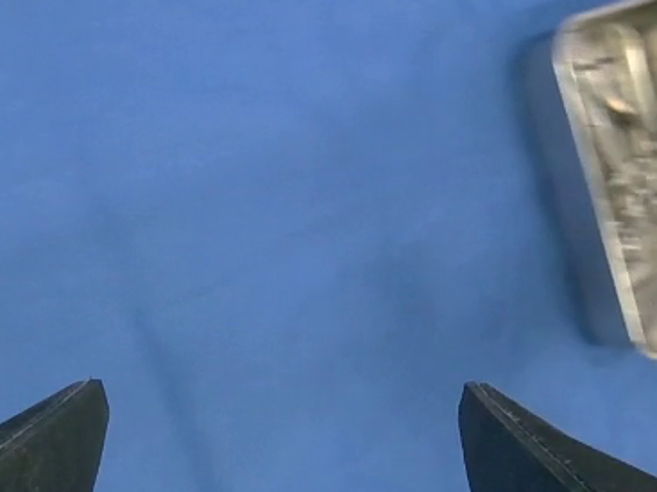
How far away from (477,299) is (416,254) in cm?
5.7

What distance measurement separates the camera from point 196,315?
346mm

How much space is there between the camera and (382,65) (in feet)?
1.387

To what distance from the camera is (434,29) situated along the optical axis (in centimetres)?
44.7

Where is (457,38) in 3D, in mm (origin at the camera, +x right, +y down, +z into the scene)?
(81, -130, 457)

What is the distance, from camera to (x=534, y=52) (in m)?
0.481

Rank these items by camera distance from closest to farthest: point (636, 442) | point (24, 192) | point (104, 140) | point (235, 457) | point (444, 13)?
point (24, 192)
point (104, 140)
point (235, 457)
point (444, 13)
point (636, 442)

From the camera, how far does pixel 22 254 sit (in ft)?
0.996

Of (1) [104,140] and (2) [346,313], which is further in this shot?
(2) [346,313]

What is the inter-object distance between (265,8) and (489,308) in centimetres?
22.9

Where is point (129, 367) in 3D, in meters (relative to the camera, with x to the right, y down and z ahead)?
(-0.094, 0.058, 0.325)

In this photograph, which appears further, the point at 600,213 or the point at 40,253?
the point at 600,213

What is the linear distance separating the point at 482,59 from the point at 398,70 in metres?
0.072

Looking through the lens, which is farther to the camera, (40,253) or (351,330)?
(351,330)

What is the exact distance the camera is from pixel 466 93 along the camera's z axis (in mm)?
458

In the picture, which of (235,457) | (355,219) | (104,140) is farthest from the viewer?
(355,219)

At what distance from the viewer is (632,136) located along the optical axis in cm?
54.9

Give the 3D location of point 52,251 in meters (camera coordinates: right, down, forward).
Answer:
(-0.123, 0.003, 0.310)

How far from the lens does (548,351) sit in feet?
1.590

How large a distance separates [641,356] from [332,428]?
0.945ft

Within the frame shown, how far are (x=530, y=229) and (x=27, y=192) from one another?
322 mm

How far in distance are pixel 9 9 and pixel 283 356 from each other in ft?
0.683

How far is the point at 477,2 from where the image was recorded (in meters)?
0.470
